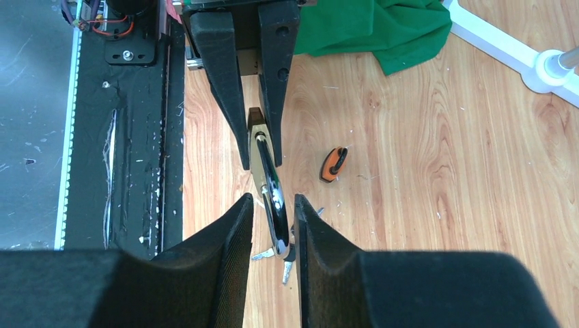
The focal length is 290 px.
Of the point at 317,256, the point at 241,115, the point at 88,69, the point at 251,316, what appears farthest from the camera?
the point at 88,69

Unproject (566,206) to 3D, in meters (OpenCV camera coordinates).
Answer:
(0.404, 0.063, 0.421)

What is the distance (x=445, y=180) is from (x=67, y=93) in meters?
0.55

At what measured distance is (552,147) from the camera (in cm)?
43.4

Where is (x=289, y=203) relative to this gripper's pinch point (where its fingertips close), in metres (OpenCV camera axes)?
(0.009, 0.037, 0.251)

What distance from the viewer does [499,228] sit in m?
0.41

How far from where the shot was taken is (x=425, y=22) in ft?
1.36

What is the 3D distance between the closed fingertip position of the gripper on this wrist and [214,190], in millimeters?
265

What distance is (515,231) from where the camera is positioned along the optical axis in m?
0.41

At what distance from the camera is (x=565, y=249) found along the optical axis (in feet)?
1.35

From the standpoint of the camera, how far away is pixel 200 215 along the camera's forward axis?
39.1 cm

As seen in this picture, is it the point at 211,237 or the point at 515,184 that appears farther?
the point at 515,184

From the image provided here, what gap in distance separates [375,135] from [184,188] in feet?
0.91

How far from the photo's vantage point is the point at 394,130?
425 mm

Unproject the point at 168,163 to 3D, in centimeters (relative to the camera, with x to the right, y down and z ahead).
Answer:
(-16.4, 0.2, 40.6)

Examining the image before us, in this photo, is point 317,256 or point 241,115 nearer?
point 317,256

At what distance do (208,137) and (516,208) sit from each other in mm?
450

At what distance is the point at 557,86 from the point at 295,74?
38.3cm

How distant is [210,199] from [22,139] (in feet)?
0.87

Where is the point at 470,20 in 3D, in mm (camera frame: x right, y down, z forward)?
(277, -214, 438)

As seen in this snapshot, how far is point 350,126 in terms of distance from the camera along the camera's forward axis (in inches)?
16.63

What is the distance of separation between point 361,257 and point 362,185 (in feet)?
1.28

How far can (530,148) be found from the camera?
43.2 cm

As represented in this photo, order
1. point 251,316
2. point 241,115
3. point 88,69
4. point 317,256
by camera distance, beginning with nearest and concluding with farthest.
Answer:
point 317,256 < point 241,115 < point 251,316 < point 88,69

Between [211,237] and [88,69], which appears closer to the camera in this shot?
[211,237]

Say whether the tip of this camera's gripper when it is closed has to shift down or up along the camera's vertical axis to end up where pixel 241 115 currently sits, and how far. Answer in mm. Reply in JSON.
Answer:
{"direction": "up", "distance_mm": 52}

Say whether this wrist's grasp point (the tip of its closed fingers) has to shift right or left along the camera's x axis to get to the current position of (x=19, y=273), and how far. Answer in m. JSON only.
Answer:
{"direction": "left", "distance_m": 0.023}
